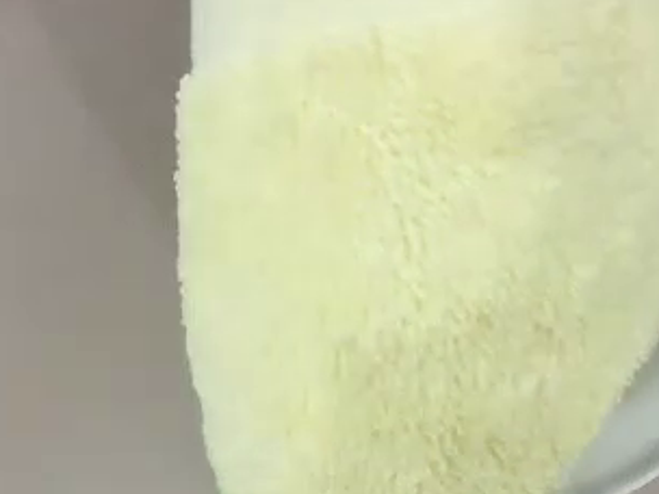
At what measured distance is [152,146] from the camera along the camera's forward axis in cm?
34.6

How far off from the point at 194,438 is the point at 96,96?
0.182 meters

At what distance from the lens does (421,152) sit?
86 millimetres

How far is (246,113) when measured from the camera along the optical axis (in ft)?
0.307

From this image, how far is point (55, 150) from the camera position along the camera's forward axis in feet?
1.108

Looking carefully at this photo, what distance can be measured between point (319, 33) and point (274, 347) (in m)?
0.039

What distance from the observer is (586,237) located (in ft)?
0.295

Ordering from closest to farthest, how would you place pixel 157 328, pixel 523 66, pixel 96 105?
1. pixel 523 66
2. pixel 96 105
3. pixel 157 328

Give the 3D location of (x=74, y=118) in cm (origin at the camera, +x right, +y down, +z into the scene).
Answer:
(-11.3, -5.8, 33.5)

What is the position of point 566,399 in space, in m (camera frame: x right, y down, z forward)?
(0.030, 0.020, 0.096)

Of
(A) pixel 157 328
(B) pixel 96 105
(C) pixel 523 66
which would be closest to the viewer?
(C) pixel 523 66

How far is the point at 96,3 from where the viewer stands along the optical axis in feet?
1.049

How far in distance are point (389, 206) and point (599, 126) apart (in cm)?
2.6

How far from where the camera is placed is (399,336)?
0.297ft

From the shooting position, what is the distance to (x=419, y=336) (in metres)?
0.090

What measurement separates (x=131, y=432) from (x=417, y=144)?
34.4 cm

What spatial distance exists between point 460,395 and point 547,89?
38 millimetres

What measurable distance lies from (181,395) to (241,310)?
306 millimetres

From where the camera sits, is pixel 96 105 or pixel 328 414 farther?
pixel 96 105

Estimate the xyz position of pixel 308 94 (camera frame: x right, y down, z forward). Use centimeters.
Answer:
(-0.2, -1.8, 8.9)

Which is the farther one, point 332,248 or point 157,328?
point 157,328

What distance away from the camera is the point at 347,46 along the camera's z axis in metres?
0.087

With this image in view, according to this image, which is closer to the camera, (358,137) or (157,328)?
(358,137)
